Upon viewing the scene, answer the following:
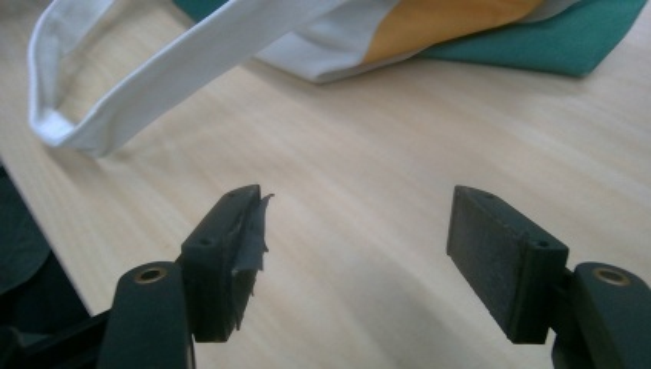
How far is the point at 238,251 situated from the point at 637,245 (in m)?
0.165

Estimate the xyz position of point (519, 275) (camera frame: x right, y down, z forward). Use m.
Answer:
(0.041, 0.019, 0.070)

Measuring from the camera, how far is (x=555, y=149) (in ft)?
0.543

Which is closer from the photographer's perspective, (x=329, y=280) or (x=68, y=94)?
(x=329, y=280)

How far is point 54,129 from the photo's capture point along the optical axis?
19.1cm

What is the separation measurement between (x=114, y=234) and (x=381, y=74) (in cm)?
17.1

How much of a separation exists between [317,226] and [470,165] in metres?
0.082

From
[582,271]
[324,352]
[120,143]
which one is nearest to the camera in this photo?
[582,271]

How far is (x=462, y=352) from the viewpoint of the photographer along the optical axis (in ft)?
0.417

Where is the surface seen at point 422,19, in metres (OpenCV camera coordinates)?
(0.052, -0.088, 0.175)

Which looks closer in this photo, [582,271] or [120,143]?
[582,271]

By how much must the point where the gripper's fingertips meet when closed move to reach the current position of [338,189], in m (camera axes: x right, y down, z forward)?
(-0.002, -0.006, 0.052)

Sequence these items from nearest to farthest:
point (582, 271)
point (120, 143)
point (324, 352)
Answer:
point (582, 271) < point (324, 352) < point (120, 143)

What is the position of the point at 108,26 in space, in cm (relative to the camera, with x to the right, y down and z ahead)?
(-16.5, -12.1, 25.2)

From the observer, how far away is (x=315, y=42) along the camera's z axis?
0.622ft

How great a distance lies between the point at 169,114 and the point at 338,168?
0.366 feet

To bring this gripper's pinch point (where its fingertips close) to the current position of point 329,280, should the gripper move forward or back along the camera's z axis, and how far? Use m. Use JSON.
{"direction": "forward", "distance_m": 0.032}

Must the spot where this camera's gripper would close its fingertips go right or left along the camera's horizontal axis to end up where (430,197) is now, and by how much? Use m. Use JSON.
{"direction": "right", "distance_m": 0.042}

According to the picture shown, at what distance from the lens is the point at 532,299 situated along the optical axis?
2.73 inches

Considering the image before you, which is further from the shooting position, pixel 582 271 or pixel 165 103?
pixel 165 103

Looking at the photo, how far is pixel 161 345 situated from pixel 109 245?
138 mm

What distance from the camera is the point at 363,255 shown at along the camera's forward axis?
148mm

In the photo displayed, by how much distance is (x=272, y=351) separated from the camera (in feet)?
0.436

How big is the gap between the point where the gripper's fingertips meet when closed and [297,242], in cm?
5.0

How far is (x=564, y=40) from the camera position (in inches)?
7.11

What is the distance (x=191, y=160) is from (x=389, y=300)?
12.6cm

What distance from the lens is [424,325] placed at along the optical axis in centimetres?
13.3
